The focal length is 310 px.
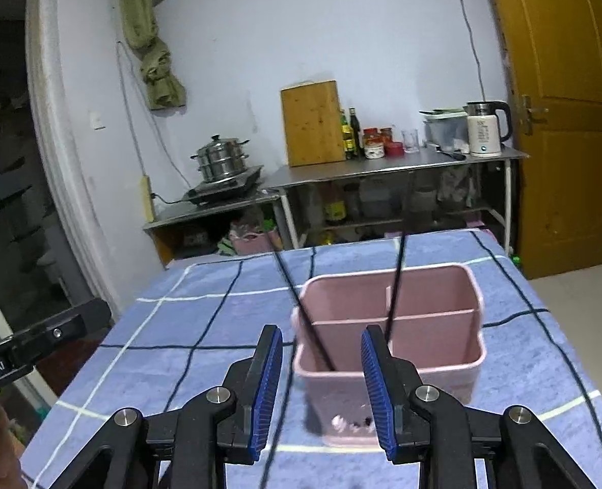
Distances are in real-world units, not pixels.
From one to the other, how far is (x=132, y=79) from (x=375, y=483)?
6.230ft

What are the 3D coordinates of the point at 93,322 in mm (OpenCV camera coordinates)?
(-123, 44, 152)

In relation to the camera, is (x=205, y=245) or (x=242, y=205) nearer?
(x=242, y=205)

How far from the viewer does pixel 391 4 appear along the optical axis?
1.253 m

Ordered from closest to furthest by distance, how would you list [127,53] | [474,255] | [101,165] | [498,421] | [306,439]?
[498,421] < [306,439] < [474,255] < [101,165] < [127,53]

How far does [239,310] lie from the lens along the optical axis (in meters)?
0.522

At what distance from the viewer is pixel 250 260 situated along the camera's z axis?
69.2cm

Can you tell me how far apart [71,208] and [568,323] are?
2285mm

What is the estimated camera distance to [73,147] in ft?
3.411

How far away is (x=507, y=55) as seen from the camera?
101.3 centimetres

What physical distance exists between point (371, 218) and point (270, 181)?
0.562m

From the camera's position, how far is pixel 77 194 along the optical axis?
1101 millimetres

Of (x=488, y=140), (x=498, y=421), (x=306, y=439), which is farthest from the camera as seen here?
(x=488, y=140)

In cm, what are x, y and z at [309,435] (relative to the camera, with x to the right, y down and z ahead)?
(0.7, 19.2, 27.3)

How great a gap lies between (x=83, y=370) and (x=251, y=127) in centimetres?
151.7

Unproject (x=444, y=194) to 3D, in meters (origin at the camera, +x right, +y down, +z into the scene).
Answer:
(0.714, -0.254, 1.440)

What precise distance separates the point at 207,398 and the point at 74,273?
6.992 ft

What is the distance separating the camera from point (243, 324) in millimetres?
481

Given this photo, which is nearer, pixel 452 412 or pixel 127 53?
pixel 452 412

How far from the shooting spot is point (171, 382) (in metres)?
0.385

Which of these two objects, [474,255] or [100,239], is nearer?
[474,255]

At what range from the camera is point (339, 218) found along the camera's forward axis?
5.371 feet

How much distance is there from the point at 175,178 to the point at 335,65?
110.4cm
